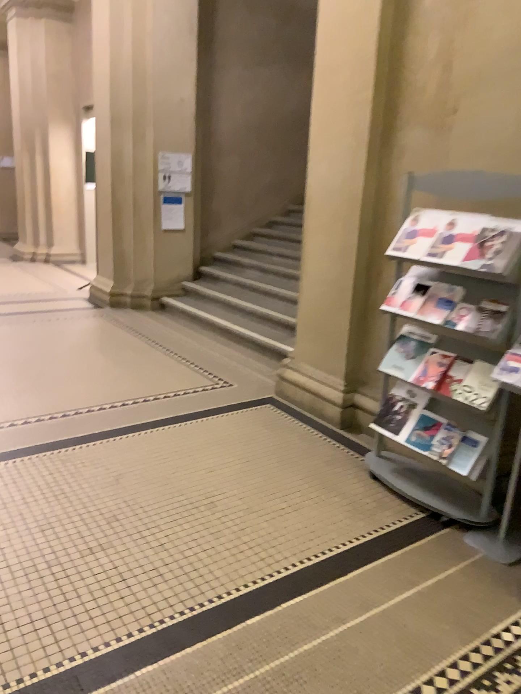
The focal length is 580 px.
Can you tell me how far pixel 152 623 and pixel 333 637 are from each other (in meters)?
0.63

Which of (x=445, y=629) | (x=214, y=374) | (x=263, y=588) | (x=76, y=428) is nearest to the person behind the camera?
(x=445, y=629)

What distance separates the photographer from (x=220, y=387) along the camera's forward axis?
433 centimetres

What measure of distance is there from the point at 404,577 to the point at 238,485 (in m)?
0.97

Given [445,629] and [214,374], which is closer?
[445,629]

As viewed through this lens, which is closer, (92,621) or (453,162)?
(92,621)

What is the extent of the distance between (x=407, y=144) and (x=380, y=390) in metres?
1.42

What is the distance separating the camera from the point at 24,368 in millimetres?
4465

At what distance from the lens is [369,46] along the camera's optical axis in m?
3.30

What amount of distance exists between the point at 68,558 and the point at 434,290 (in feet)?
6.74

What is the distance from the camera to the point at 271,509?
2.76m

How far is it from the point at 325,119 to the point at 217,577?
277cm

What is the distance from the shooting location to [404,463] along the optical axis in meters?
3.10

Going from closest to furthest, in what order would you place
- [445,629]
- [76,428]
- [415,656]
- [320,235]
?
[415,656] < [445,629] < [76,428] < [320,235]

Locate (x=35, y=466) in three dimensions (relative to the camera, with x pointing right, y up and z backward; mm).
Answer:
(-1177, -667, -3027)

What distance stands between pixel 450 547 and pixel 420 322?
1.05 meters

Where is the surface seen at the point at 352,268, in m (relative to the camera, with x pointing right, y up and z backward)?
(0.59, 0.45, -3.62)

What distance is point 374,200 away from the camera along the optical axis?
348cm

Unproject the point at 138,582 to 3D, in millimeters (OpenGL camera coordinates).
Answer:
(-462, -931, -2201)

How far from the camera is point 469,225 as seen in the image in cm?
259

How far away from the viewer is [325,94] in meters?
3.61

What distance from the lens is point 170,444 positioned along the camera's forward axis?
3389mm

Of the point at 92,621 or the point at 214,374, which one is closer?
the point at 92,621
